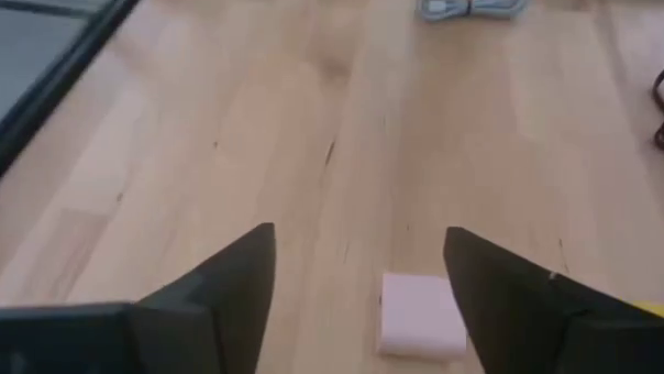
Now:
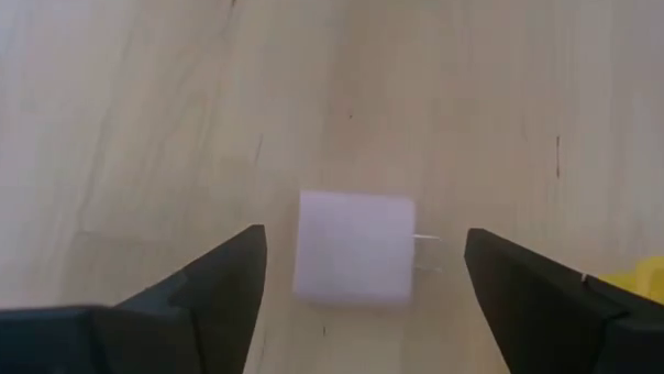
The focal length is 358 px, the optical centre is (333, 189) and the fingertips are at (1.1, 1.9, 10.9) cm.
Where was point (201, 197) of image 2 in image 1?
[311, 285]
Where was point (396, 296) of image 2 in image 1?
[455, 344]
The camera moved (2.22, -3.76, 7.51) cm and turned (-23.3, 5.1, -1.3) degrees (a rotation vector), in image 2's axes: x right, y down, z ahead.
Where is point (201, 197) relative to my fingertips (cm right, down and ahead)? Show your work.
Same point in image 1: (311, 285)
Lens distortion: small
Corrected for the turn = (311, 285) rotated by (23.3, -5.1, 1.3) degrees = (279, 136)
Disparity in x = 279 - 201 = 78 px
Pixels from centre = 279 - 333 = -54 px
Depth = (focal length × move right - pixels from centre × move ahead) / disparity = (358 × 2.22 - (-54) × 7.51) / 78 = (794.76 - (-405.54)) / 78 = 1200.3 / 78 = 15.4 cm
Right of the camera = (x - centre x) × depth / focal length = (201 - 333) × 15.4 / 358 = -5.7 cm
Down from the camera = (y - centre y) × depth / focal length = (197 - 189) × 15.4 / 358 = 0.3 cm
Offset = (right, down, depth) - fingertips = (-5.7, 0.3, 15.4) - (1.1, 1.9, 10.9) = (-6.8, -1.6, 4.5) cm
Would the fingertips close on that exact spot? no
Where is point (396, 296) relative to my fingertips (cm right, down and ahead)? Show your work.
Same point in image 1: (455, 344)
Lens distortion: small
Corrected for the turn = (455, 344) rotated by (23.3, -5.1, 1.3) degrees = (410, 190)
Disparity in y = 190 - 296 = -106 px
Pixels from centre = 190 - 189 = 1 px
Depth = (focal length × move down - pixels from centre × move ahead) / disparity = (358 × (-3.76) - 1 × 7.51) / (-106) = (-1346.08 - 7.51) / (-106) = -1353.59 / (-106) = 12.8 cm
Right of the camera = (x - centre x) × depth / focal length = (396 - 333) × 12.8 / 358 = 2.3 cm
Down from the camera = (y - centre y) × depth / focal length = (296 - 189) × 12.8 / 358 = 3.8 cm
Offset = (right, down, depth) - fingertips = (2.3, 3.8, 12.8) - (1.1, 1.9, 10.9) = (1.2, 1.9, 1.9) cm
Would the fingertips close on that exact spot? no
